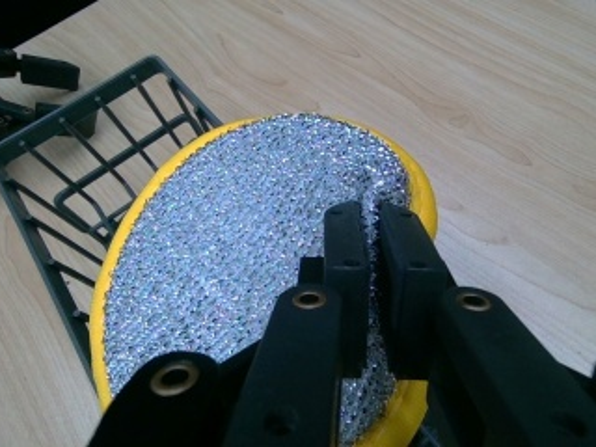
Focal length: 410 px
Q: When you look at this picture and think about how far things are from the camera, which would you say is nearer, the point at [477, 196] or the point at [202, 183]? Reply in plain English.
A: It's the point at [202, 183].
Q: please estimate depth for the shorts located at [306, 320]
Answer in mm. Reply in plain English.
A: I can't see the shorts here.
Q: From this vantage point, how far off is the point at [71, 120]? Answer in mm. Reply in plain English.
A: Depth: 211 millimetres.
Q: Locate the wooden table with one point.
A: [544, 140]
